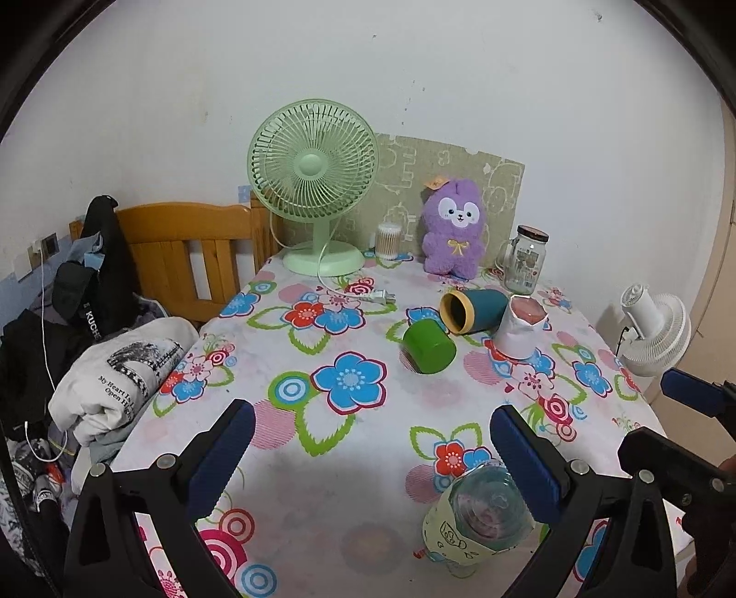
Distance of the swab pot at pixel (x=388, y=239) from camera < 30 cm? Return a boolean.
false

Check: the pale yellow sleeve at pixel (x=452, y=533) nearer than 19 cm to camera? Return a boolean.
true

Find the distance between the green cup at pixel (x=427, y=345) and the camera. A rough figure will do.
roughly 32 cm

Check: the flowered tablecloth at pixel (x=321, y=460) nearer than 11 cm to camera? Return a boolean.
false

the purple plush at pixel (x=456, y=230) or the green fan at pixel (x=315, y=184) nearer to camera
the green fan

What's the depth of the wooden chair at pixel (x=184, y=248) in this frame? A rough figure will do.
roughly 66 cm

